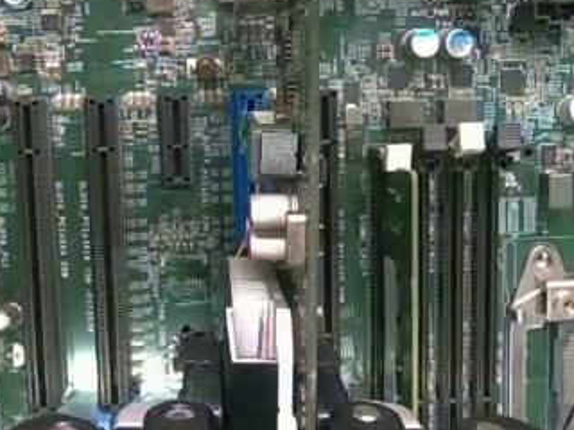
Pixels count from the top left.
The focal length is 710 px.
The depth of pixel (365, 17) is eight inches.
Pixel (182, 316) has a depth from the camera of eight inches.
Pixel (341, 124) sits eight inches from the camera.
